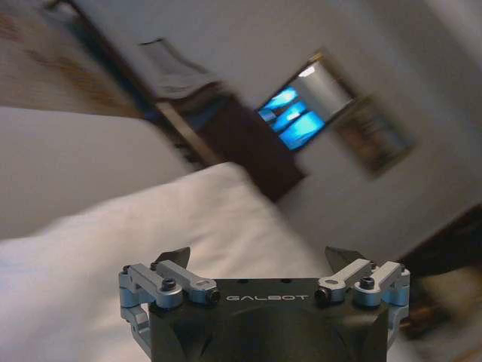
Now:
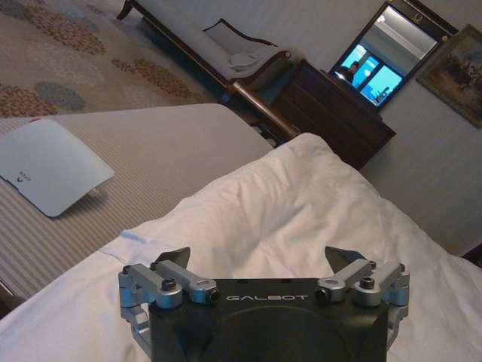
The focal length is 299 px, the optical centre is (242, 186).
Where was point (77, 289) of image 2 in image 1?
out of view
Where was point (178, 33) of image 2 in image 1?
[113, 41]
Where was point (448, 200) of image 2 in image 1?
[344, 241]
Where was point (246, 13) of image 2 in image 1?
[186, 39]
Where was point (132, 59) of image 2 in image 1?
[54, 56]
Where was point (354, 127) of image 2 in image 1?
[272, 164]
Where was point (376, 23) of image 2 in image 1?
[299, 77]
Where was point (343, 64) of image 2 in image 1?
[269, 106]
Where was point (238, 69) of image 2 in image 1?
[170, 90]
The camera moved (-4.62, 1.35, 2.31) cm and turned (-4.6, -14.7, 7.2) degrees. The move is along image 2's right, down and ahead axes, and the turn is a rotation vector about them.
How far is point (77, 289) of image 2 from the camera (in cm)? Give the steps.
Same point in image 1: out of view, so can't triangulate
Depth by eye ≈ 29.0 cm
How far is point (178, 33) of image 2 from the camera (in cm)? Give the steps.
Same point in image 1: (113, 41)
Lens distortion: small
Corrected for the turn = (113, 41) rotated by (4.6, 14.7, -7.2) degrees = (176, 36)
Disparity in y = 36 − 33 = 3 px, too small to triangulate
Depth by eye ≈ 295.1 cm
